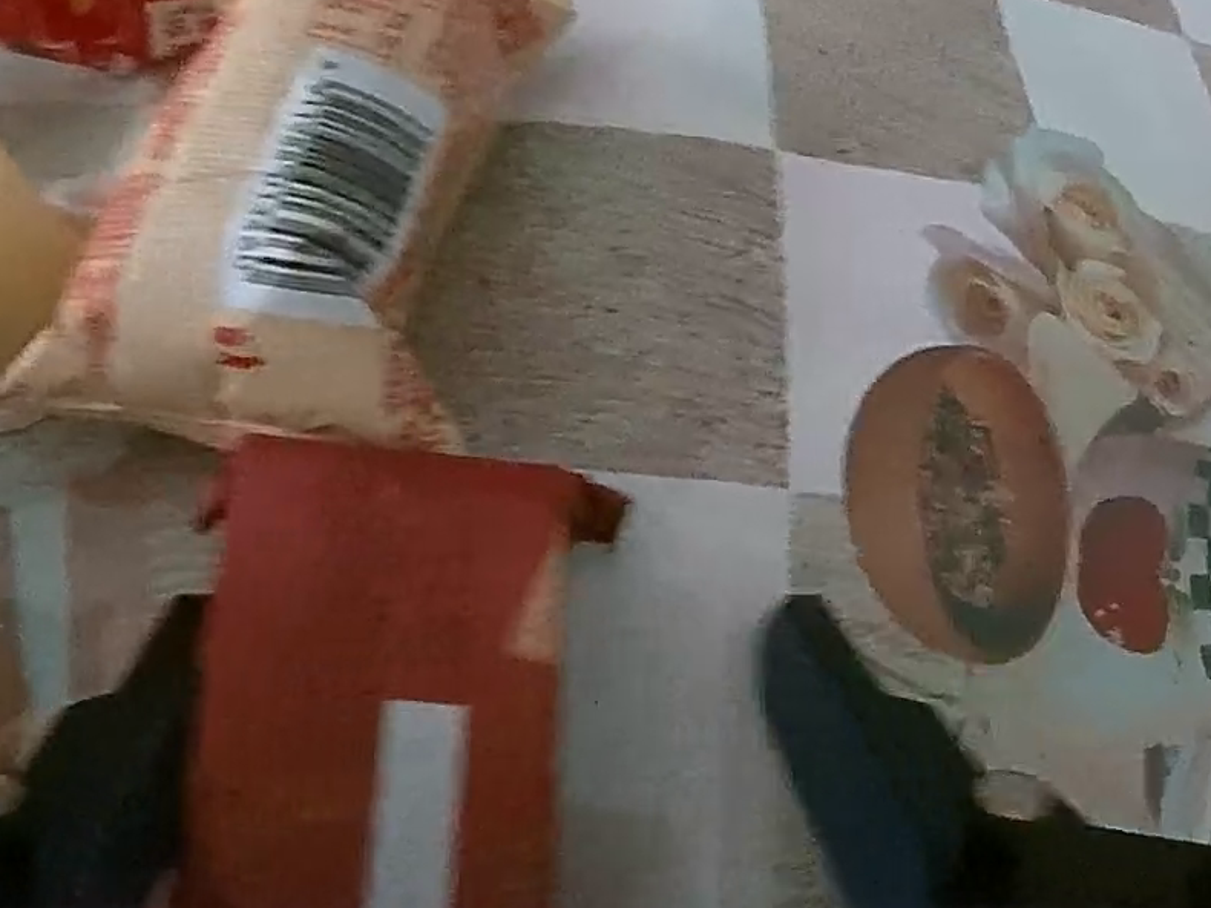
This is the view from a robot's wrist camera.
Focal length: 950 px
If we moved the barcode near column 331, row 201 instead of the camera, which way sideways would it need to go to be horizontally centred in the photo? right
Is the barcode near column 331, row 201 too wide for a 3 cm grip? no
